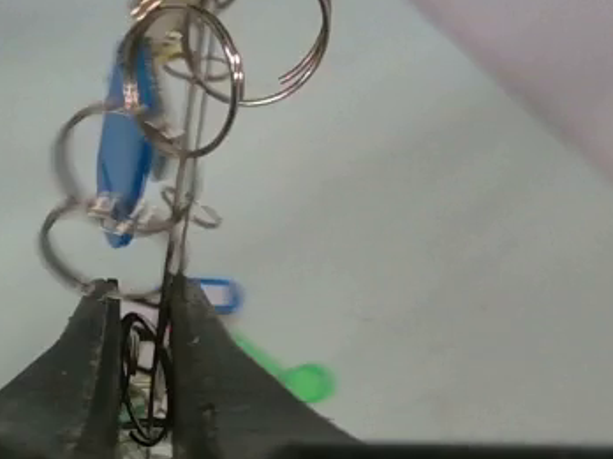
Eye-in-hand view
[request] Tell me by how much the spot at pixel <569, 125> is farther from the camera than the spot at pixel <435, 354>. Give it in centimeters. Number only.
[reply] 16.9
[request] Tell me by how much the spot at pixel <538, 164> is farther from the camera than the spot at pixel <252, 145>. Give it in centimeters. Number only.
[reply] 9.8
[request] Tell me by how much the spot at pixel <363, 92> is farther from the camera than the spot at pixel <90, 345>. Give it in centimeters. Number only.
[reply] 51.2
[request] From the camera, how far is the spot at pixel <240, 141> (centimeters)? Number only.
[reply] 53.5
[request] For the log: distance between the spot at pixel <435, 354> and the spot at pixel <538, 164> (centimeters)? Number only.
[reply] 21.5
[request] Tell me the distance between the spot at pixel <240, 141> and the spot at pixel <252, 145>. Give it in centimeters. Number only.
[reply] 0.9
